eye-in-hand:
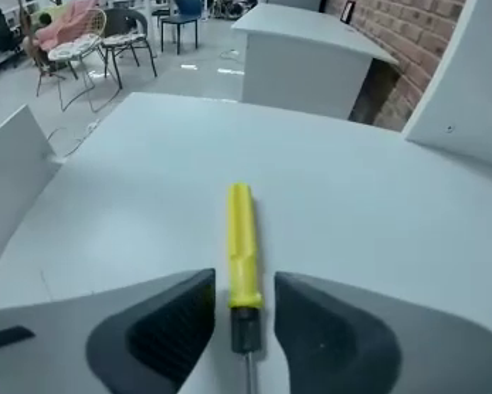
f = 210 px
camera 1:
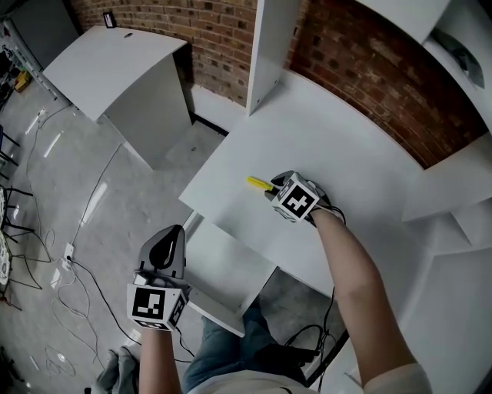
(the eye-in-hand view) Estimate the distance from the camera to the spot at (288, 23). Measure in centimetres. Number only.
73.6

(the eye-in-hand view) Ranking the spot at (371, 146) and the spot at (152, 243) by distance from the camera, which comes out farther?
spot at (371, 146)

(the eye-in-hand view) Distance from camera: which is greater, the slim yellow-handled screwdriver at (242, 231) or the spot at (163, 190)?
spot at (163, 190)

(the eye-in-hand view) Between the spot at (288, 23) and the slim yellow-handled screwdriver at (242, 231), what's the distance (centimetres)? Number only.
99.6

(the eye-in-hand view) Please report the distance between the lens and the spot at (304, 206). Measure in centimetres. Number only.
15.8

